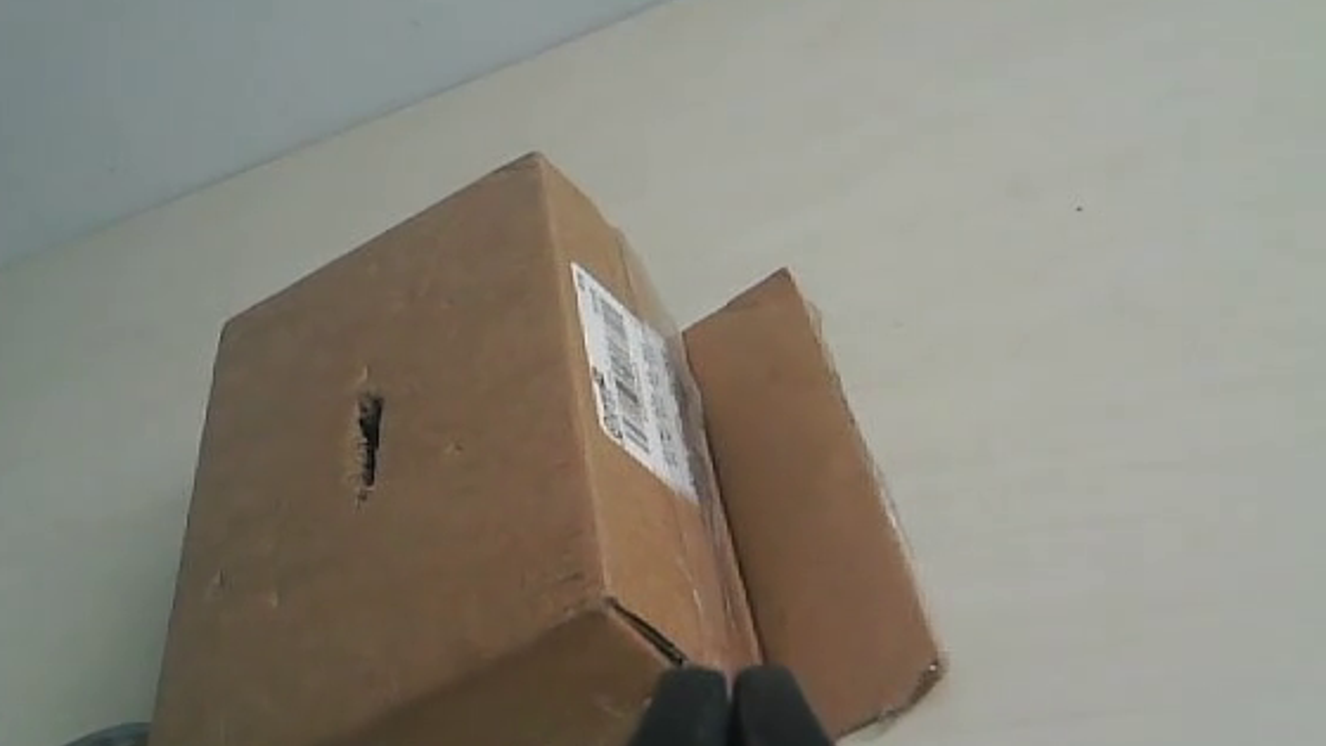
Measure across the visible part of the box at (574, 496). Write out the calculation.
Actual size ~ 22.6 cm
Endpoints: (159, 691), (834, 374)
Apparent size = sqrt((834 - 159)**2 + (691 - 374)**2) = 746 px
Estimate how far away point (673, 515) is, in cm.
31.5
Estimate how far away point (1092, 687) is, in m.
0.30
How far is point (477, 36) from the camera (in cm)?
66.1
